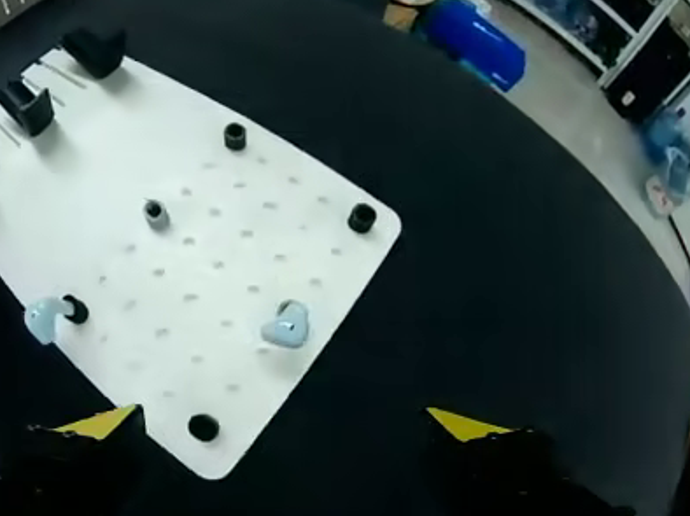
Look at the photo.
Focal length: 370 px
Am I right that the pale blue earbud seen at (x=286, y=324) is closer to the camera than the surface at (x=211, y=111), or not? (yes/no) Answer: yes
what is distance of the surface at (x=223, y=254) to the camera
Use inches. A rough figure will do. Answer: 6
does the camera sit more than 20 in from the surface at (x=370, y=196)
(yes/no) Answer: no
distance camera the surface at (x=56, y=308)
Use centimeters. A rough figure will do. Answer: 11
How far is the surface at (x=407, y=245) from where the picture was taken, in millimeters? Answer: 199
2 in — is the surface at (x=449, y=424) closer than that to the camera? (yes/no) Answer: no
